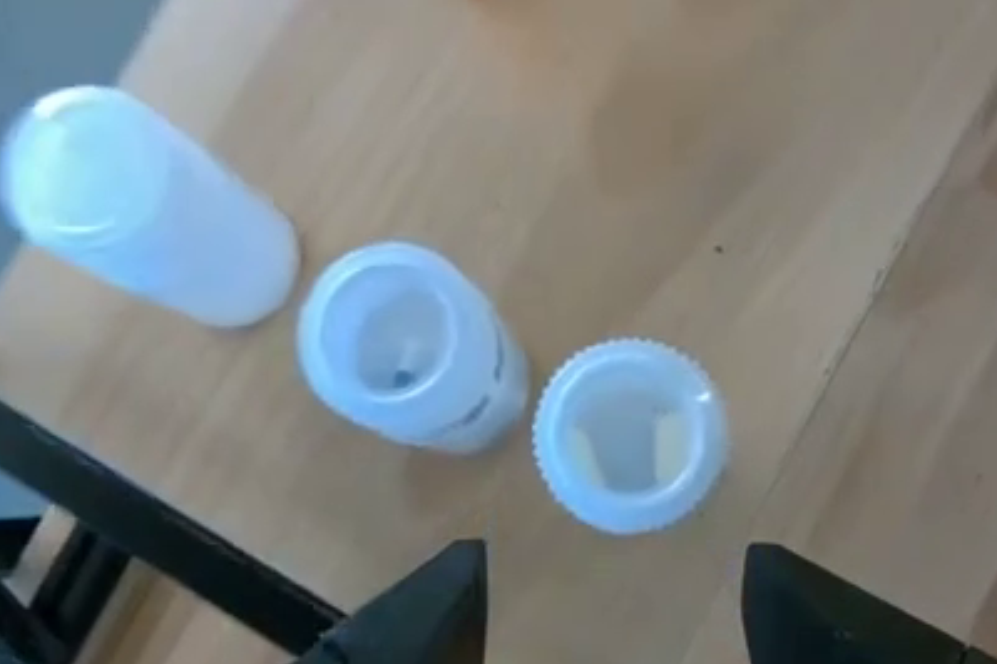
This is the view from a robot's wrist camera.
Q1. Depth reading at the white bottle at (123, 197) in mm?
A1. About 144 millimetres.

Q2. How much left-right adjustment before the fingers are lined up with the white bottle at (123, 197) in mm?
A2. 88 millimetres to the left.

